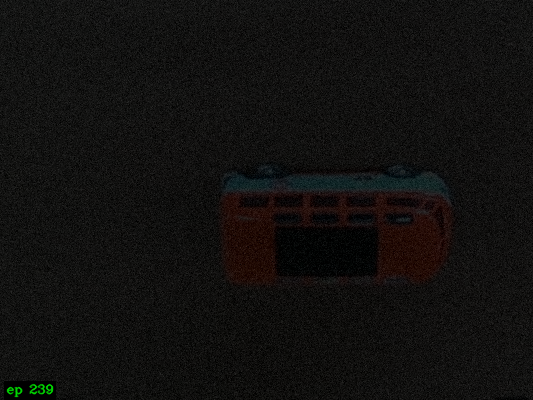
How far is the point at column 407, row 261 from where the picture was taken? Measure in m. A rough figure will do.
about 0.34 meters

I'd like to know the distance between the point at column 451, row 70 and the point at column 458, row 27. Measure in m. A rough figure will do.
about 0.02 meters

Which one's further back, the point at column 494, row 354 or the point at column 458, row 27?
the point at column 494, row 354

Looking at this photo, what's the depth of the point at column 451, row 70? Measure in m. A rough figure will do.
about 0.36 meters

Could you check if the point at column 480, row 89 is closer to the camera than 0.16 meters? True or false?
false

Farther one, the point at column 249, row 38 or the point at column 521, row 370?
the point at column 521, row 370

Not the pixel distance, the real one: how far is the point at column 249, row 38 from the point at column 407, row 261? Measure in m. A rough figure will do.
about 0.14 meters

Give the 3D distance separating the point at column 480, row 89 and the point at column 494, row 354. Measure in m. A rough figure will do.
about 0.17 meters

